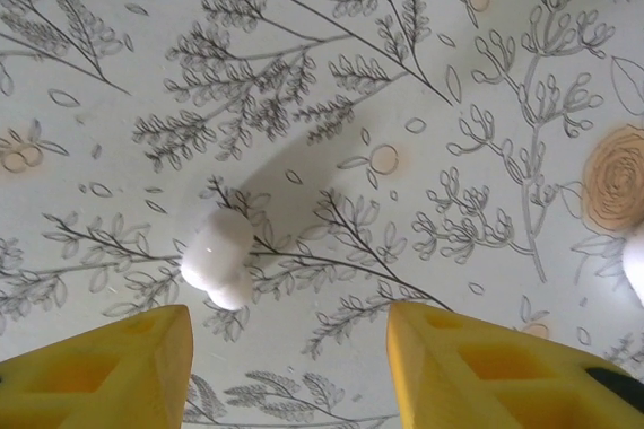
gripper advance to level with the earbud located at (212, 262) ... 25mm.
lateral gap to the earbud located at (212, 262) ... Left by 20mm.
